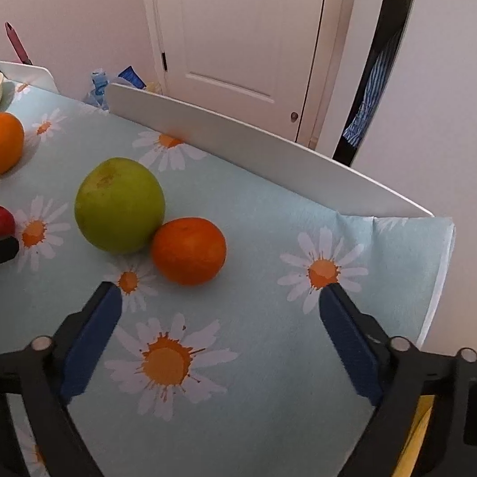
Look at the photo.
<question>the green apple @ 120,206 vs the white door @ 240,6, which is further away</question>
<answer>The white door</answer>
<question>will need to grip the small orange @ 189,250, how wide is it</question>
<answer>About 3.9 centimetres</answer>
